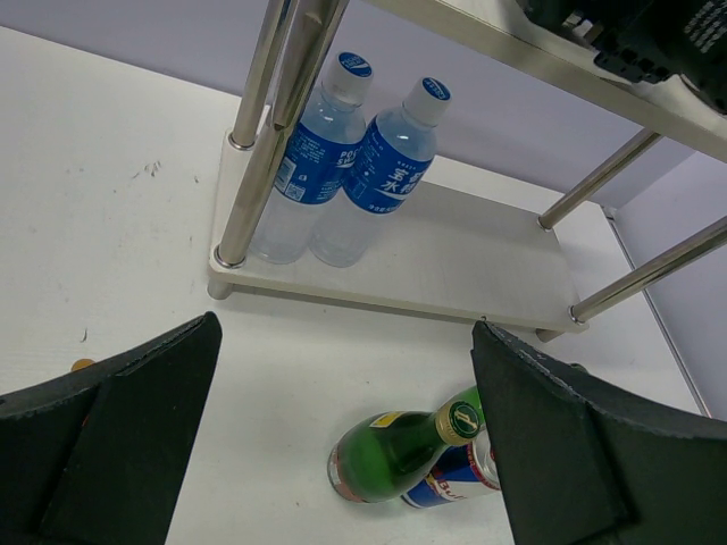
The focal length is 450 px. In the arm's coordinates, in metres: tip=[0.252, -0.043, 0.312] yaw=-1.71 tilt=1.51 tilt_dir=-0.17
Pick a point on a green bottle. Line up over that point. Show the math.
Green bottle: pixel (392, 449)
Where the gripper would land: (206, 485)
Error right in the picture ≈ 0.118 m
Error up in the picture ≈ 0.018 m
Picture right, in the arm's axes = (cos(yaw), sin(yaw)) = (cos(-1.71), sin(-1.71)) = (-0.139, -0.990)
Picture up, in the arm's axes = (-sin(yaw), cos(yaw)) = (0.990, -0.139)
Move = error right · picture right + error up · picture up = 0.118 · (-0.139, -0.990) + 0.018 · (0.990, -0.139) = (0.001, -0.119) m
Target = tip + move = (0.252, -0.043) + (0.001, -0.119) = (0.253, -0.162) m
Length of the move = √(0.001² + (-0.119)²) = 0.119 m
Lined up to begin with (within 0.02 m)? 0.119 ≥ 0.02, so no
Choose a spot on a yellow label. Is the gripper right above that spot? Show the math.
Yellow label: pixel (384, 420)
Where the gripper would land: (206, 485)
Error right in the picture ≈ 0.117 m
Error up in the picture ≈ 0.043 m
Picture right, in the arm's axes = (cos(yaw), sin(yaw)) = (cos(-1.71), sin(-1.71)) = (-0.139, -0.990)
Picture up, in the arm's axes = (-sin(yaw), cos(yaw)) = (0.990, -0.139)
Move = error right · picture right + error up · picture up = 0.117 · (-0.139, -0.990) + 0.043 · (0.990, -0.139) = (0.026, -0.122) m
Target = tip + move = (0.252, -0.043) + (0.026, -0.122) = (0.278, -0.165) m
Length of the move = √(0.026² + (-0.122)²) = 0.125 m
Lined up (within 0.02 m)? 0.125 ≥ 0.02, so no
